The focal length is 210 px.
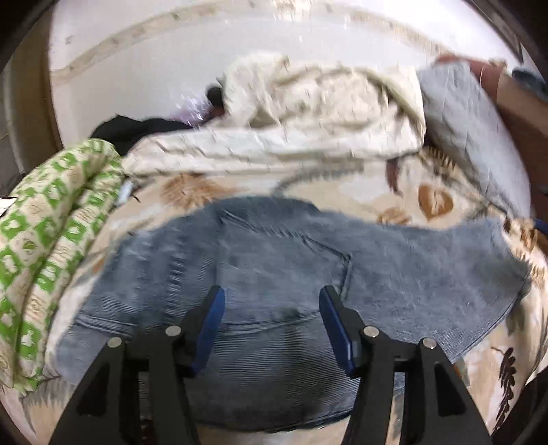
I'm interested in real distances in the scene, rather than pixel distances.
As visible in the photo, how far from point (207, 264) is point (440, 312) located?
21.9 cm

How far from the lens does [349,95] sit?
47.9 cm

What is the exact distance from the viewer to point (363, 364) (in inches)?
2.42

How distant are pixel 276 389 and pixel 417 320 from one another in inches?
5.02

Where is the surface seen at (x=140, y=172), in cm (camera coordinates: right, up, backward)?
(-28.6, 13.8, -38.8)

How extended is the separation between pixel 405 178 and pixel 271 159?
1.037 feet

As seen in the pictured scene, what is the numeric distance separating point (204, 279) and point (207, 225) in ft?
0.186

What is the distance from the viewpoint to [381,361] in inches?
2.20

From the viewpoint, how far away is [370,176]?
40.3 centimetres

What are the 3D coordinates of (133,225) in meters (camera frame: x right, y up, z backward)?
(-0.219, 0.016, -0.286)

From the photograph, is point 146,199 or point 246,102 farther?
point 246,102

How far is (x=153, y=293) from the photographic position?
149mm

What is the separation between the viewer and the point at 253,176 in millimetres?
397

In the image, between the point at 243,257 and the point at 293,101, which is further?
the point at 293,101

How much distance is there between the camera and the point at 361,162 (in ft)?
1.446

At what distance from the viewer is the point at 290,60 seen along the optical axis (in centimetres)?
43.5

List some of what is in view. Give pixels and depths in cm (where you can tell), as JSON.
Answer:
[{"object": "leaf-patterned bedspread", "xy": [393, 178], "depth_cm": 40.3}, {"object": "crumpled cream quilt", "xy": [308, 113], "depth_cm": 47.6}, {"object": "rolled green-and-white blanket", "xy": [51, 239]}, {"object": "grey pillow", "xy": [465, 116]}]
